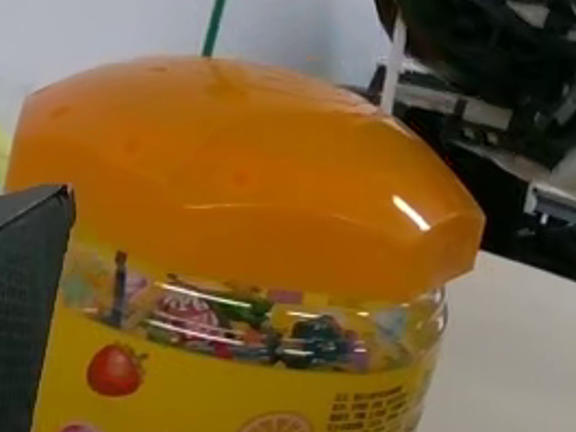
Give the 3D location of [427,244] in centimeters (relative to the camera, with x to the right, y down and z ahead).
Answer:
(3.4, 0.7, 20.8)

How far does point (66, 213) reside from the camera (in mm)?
102

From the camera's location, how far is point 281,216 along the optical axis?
18.5 cm

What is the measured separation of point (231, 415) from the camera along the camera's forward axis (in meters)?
0.194

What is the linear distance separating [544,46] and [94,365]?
7.46 inches

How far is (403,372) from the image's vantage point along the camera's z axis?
0.217 metres

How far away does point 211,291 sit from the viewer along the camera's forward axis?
0.188 metres

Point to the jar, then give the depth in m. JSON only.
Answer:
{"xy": [227, 339], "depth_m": 0.190}

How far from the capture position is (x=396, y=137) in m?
0.226

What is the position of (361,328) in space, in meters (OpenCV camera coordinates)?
(0.017, 0.026, 0.200)

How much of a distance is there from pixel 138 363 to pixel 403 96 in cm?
18.3

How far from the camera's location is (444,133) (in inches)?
13.23

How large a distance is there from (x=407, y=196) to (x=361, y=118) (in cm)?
2.9

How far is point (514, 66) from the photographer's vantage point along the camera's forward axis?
1.005 ft
